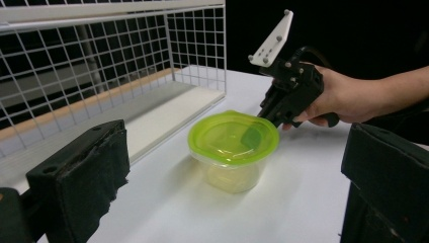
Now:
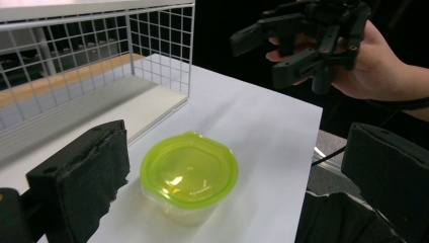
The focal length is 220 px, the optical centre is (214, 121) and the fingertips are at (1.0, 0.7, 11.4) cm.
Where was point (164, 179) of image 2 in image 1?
[210, 146]
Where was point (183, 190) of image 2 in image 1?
[228, 153]
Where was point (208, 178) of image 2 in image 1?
[250, 143]
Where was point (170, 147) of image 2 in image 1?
[213, 123]
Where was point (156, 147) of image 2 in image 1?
[200, 123]
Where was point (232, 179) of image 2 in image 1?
[273, 142]
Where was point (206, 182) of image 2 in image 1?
[249, 146]
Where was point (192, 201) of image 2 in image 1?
[237, 159]
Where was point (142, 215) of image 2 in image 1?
[188, 187]
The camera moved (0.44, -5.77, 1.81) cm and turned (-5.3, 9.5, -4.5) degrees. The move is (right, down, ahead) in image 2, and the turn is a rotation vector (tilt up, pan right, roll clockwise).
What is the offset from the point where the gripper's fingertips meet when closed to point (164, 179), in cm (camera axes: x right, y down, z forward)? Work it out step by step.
Match in image 1: (210, 146)
Lens distortion: small
With the camera's turn undone = (210, 146) rotated by (5.3, -9.5, 4.5) degrees = (172, 124)
Disparity in y = 124 − 179 = -55 px
Pixels from centre = 124 − 121 = 3 px
Depth = (focal length × move down − pixels from centre × move ahead) / disparity = (220 × (-5.77) − 3 × 1.81) / (-55) = (-1269.4 − 5.43) / (-55) = -1274.83 / (-55) = 23.2 cm
Right of the camera = (x − centre x) × depth / focal length = (164 − 214) × 23.2 / 220 = -5.3 cm
Down from the camera = (y − centre y) × depth / focal length = (179 − 121) × 23.2 / 220 = 6.1 cm
From the fingertips = (right, down, depth) − fingertips = (-5.3, 6.1, 23.2) − (1.0, 0.7, 11.4) = (-6.3, 5.4, 11.8) cm
Between the fingers? no
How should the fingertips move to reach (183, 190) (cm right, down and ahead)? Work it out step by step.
Match in image 1: (228, 153)
Lens distortion: small
With the camera's turn undone = (228, 153) rotated by (5.3, -9.5, 4.5) degrees = (190, 132)
Disparity in y = 132 − 190 = -58 px
Pixels from centre = 132 − 121 = 11 px
Depth = (focal length × move down − pixels from centre × move ahead) / disparity = (220 × (-5.77) − 11 × 1.81) / (-58) = (-1269.4 − 19.91) / (-58) = -1289.31 / (-58) = 22.2 cm
Right of the camera = (x − centre x) × depth / focal length = (183 − 214) × 22.2 / 220 = -3.1 cm
Down from the camera = (y − centre y) × depth / focal length = (190 − 121) × 22.2 / 220 = 7.0 cm
From the fingertips = (right, down, depth) − fingertips = (-3.1, 7.0, 22.2) − (1.0, 0.7, 11.4) = (-4.1, 6.3, 10.8) cm
Between the fingers? no
